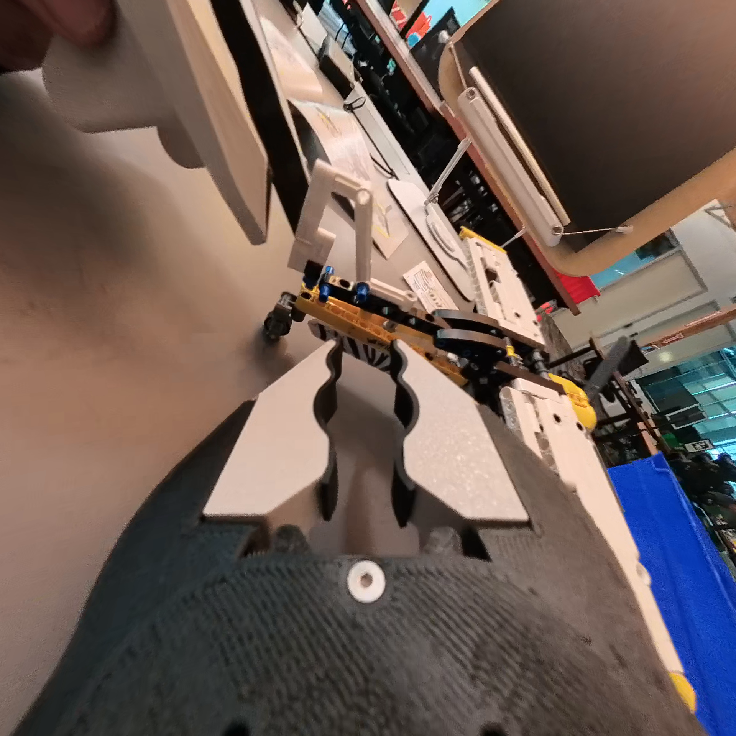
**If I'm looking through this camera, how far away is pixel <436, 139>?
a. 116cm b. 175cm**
b. 175cm

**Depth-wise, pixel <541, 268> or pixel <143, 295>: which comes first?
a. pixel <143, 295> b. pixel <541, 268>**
a. pixel <143, 295>

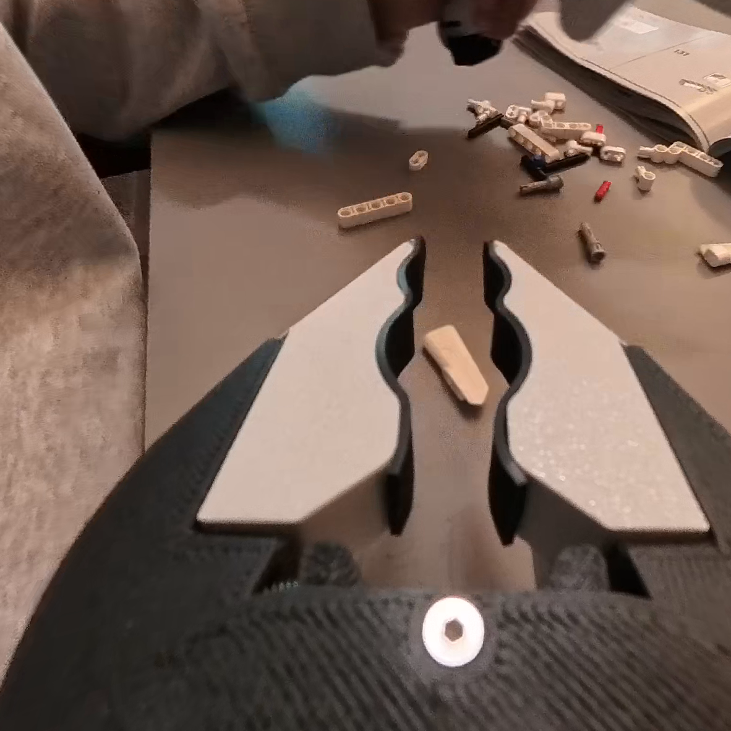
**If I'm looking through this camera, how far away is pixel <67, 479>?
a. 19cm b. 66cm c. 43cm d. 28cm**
a. 19cm

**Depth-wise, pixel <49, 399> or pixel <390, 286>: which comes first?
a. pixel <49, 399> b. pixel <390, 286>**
b. pixel <390, 286>

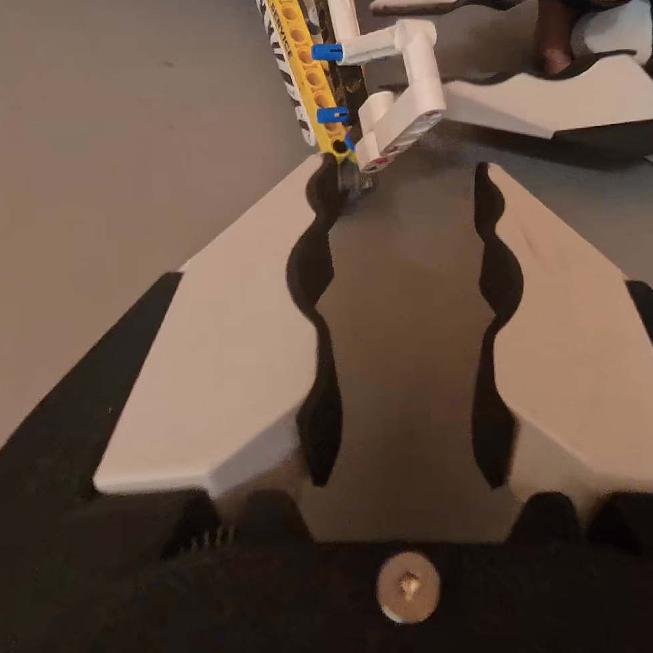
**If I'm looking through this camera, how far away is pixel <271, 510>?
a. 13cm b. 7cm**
b. 7cm

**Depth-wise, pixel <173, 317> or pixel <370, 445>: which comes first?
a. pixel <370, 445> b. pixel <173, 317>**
b. pixel <173, 317>

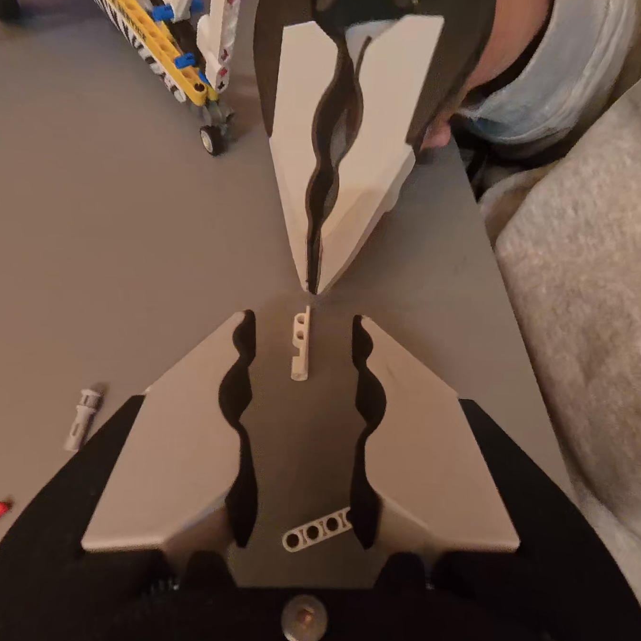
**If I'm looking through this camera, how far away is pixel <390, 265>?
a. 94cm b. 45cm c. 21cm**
c. 21cm

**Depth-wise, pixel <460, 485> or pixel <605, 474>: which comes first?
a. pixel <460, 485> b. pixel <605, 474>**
a. pixel <460, 485>

